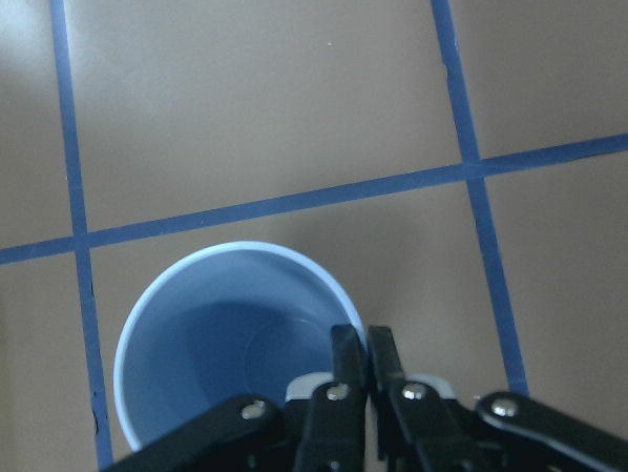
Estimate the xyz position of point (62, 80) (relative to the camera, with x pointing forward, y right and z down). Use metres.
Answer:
(0.320, -0.161, -0.100)

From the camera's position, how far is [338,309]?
190 mm

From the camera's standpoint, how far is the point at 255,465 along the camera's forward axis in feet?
0.342

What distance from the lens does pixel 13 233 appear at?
317 mm

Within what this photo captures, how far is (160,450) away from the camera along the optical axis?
0.312 feet

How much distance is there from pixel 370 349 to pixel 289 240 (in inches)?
5.75

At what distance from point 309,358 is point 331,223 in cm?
7.7

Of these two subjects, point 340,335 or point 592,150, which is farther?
point 592,150

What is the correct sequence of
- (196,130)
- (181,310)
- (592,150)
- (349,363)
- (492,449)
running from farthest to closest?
(196,130)
(592,150)
(181,310)
(349,363)
(492,449)

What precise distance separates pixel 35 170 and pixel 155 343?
193 mm

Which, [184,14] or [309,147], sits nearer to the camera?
[309,147]

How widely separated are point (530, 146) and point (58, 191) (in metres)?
0.285

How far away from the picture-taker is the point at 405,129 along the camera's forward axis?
28.0 centimetres

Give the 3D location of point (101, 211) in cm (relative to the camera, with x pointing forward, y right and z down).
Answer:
(30.8, -13.1, -1.5)

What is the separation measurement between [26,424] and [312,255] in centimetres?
20.5

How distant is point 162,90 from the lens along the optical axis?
0.308 metres

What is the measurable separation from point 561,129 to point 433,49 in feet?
0.276

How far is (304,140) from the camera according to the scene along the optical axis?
289mm

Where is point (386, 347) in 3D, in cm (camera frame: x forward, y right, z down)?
(14.6, 2.2, 3.3)

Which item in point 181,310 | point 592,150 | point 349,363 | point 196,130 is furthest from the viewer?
point 196,130

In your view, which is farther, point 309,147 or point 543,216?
point 309,147

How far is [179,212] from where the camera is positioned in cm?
29.9

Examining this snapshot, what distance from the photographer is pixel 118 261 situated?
0.994 feet
